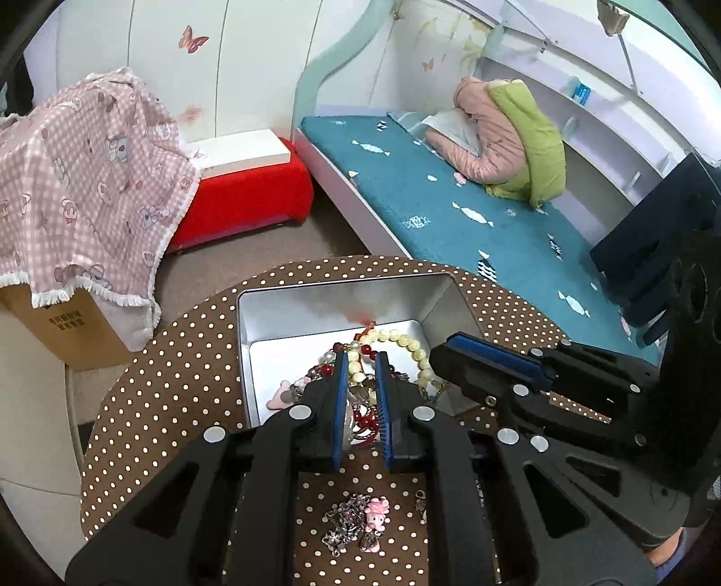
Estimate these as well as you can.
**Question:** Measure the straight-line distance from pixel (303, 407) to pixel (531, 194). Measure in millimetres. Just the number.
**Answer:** 1331

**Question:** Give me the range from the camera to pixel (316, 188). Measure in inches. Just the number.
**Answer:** 53.8

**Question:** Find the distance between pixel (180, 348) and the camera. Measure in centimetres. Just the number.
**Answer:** 17.6

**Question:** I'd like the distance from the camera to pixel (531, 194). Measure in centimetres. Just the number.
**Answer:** 103.6

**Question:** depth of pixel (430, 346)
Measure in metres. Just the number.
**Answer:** 0.224

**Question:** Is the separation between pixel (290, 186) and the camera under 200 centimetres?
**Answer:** yes

